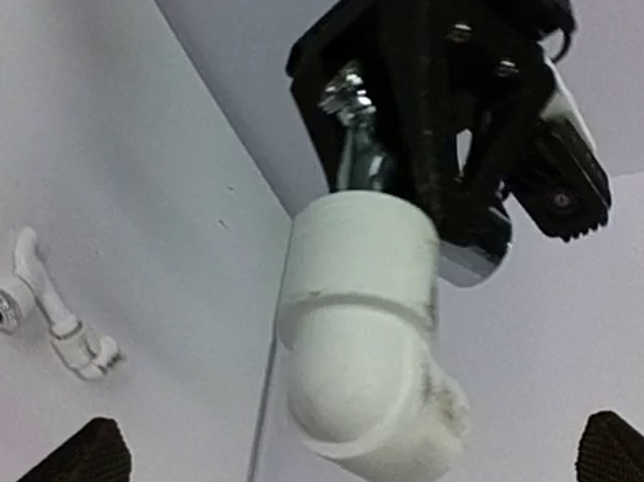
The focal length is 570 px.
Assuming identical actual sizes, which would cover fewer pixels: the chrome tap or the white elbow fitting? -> the chrome tap
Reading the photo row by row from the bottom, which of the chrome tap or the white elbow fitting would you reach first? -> the white elbow fitting
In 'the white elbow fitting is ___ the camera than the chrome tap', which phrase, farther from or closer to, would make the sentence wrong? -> farther from
